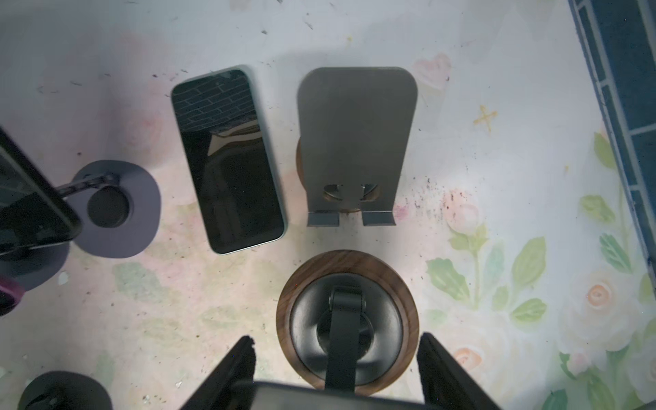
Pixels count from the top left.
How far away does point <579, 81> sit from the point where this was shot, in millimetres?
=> Approx. 236 mm
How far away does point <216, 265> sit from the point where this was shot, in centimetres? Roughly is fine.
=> Approx. 22 cm
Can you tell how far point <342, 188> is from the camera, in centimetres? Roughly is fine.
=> Approx. 17 cm
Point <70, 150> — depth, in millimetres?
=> Approx. 210 mm
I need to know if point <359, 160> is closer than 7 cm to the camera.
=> No
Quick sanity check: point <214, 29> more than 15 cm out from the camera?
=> Yes
